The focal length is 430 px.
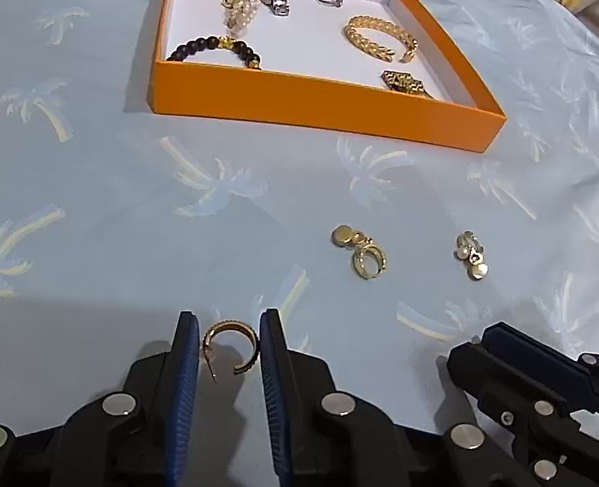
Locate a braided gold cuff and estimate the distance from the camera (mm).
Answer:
(380, 38), 309 mm

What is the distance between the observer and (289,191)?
19.0cm

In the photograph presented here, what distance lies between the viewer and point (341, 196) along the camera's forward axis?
197mm

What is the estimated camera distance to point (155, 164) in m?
0.177

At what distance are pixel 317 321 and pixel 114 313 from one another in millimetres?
73

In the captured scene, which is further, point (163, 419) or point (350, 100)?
point (350, 100)

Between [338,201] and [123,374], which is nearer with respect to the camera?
[123,374]

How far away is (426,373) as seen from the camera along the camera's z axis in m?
0.156

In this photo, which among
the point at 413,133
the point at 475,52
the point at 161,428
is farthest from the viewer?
the point at 475,52

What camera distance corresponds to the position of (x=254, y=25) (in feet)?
0.894

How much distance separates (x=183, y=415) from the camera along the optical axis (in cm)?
8.2

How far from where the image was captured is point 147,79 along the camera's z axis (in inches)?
8.22

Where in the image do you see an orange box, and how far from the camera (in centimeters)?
[325,113], 21.1 centimeters

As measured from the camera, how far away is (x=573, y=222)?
0.247m

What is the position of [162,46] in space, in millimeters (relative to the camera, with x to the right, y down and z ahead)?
(-66, -99, 189)

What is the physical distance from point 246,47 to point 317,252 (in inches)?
5.64

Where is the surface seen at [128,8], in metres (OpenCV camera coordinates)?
(-0.116, -0.166, 0.249)

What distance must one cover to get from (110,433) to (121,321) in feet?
0.234

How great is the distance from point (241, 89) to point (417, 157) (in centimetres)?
10.6

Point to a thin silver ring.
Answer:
(328,0)
